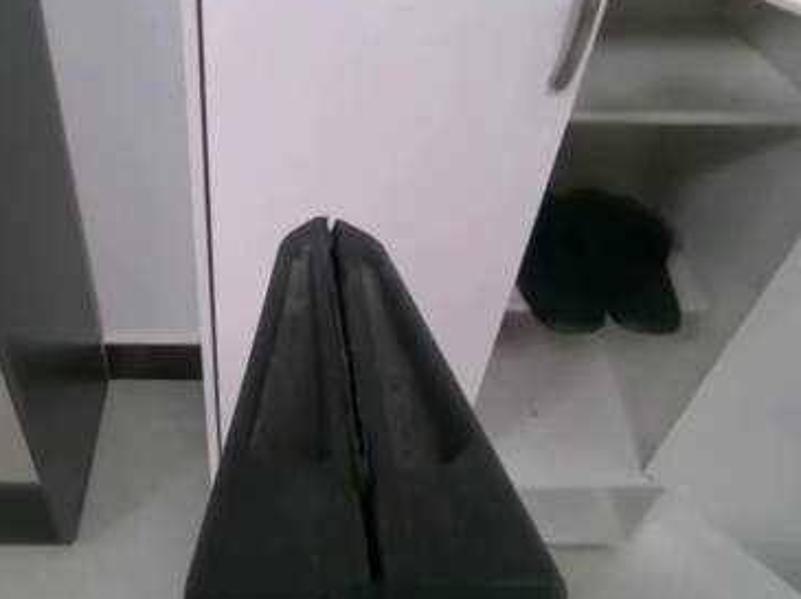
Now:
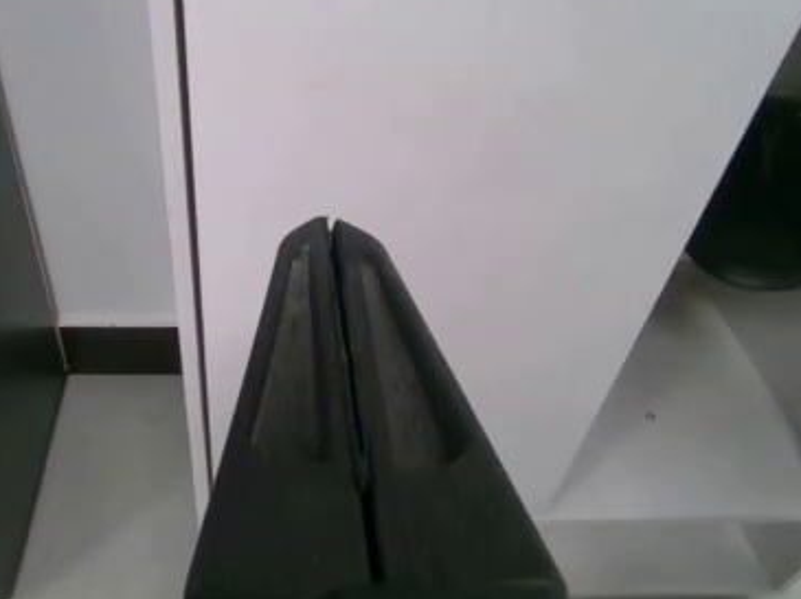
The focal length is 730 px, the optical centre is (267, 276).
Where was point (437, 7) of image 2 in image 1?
[348, 194]
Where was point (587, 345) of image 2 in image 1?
[458, 367]
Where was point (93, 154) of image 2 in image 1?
[137, 223]
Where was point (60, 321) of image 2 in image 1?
[105, 339]
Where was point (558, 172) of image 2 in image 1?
[425, 271]
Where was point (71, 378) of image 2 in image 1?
[111, 382]
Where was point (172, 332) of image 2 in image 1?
[196, 348]
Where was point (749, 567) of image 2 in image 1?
[611, 523]
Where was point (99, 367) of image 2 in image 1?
[133, 374]
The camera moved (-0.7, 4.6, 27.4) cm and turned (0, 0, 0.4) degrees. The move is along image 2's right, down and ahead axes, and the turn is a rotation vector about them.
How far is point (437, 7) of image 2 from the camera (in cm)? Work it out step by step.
In image 1: (348, 194)
Lens distortion: small
Without the rotation = (348, 194) rotated by (0, 0, -0.4) degrees = (347, 193)
Parallax in y = 193 - 7 = 186 px
Pixels from centre = 193 - 276 = -83 px
Depth = (focal length · move down - pixels from centre · move ahead) / parallax = (730 · 4.6 - (-83) · 27.4) / 186 = (3358 - (-2274.2)) / 186 = 5632.2 / 186 = 30.3 cm
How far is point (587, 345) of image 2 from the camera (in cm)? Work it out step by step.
In image 1: (458, 367)
Lens distortion: small
Without the rotation = (458, 367) rotated by (0, 0, -0.4) degrees = (459, 366)
Parallax in x = 459 - 587 = -128 px
Pixels from centre = 459 - 267 = 192 px
Depth = (focal length · move right - pixels from centre · move ahead) / parallax = (730 · (-0.7) - 192 · 27.4) / (-128) = (-511 - 5260.8) / (-128) = -5771.8 / (-128) = 45.1 cm
